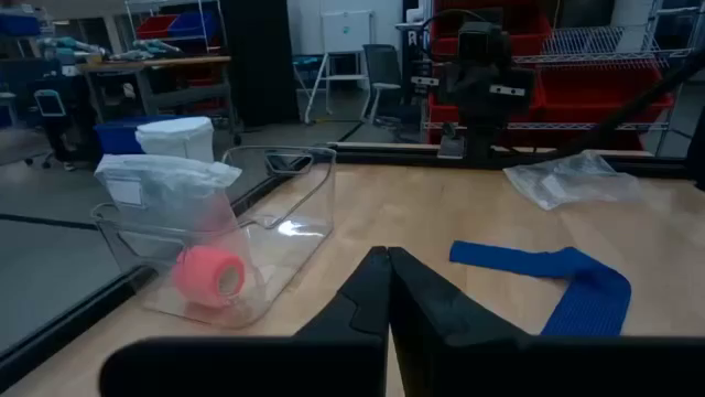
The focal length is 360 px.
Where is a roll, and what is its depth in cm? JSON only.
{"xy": [209, 269], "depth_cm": 33.5}
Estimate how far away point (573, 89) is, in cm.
188.0
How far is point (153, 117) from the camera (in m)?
2.975
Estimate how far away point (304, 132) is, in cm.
462.1
